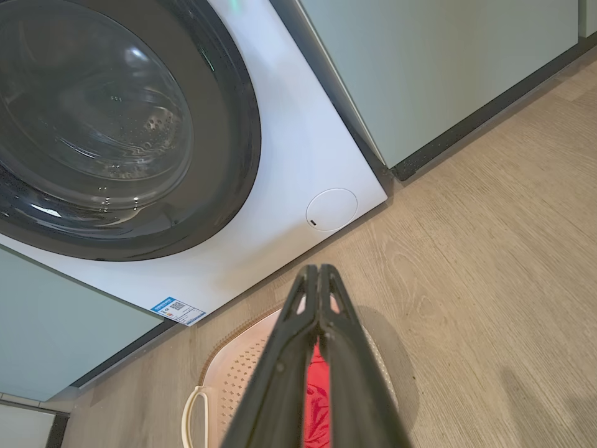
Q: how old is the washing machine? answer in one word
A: unknown
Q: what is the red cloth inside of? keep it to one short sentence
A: the red cloth is in the basket on the floor.
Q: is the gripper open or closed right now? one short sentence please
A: the gripper is closed, with its finger tips together.
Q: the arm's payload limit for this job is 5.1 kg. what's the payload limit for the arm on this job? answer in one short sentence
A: the payload limit is 5.1 kg.
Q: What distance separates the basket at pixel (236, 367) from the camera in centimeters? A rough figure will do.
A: Roughly 56 cm.
